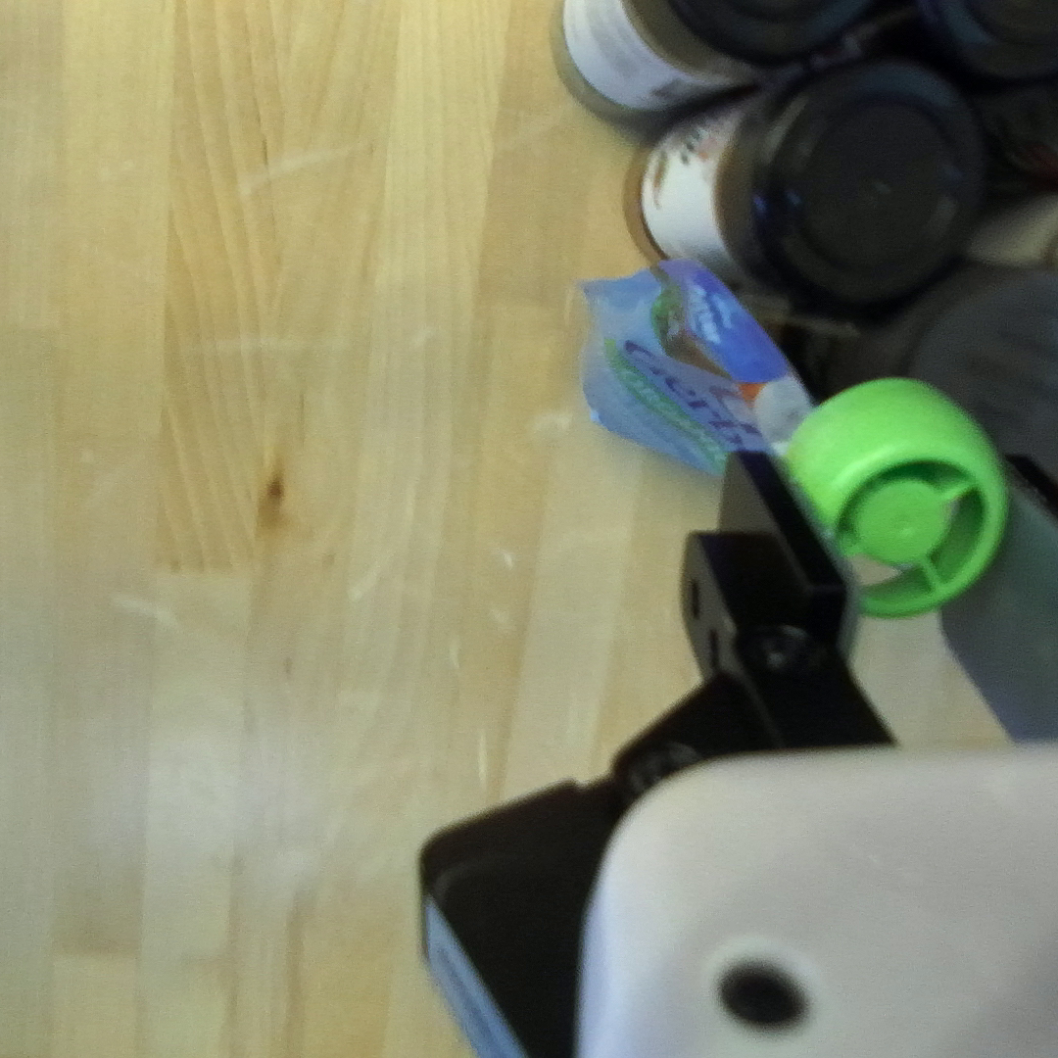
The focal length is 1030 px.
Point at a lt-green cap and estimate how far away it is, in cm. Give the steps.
Location: (896, 468)
Edges: (852, 388), (963, 590)
Size in the image = sqrt((963 - 852)^2 + (590 - 388)^2) = 230 px
Actual size: about 3.3 cm
Distance = focal length * actual size / size in the image = 1030 * 3.3 / 230 = 14.8 cm
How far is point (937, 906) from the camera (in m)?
0.076
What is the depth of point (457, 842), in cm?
10.9
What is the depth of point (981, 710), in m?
0.348
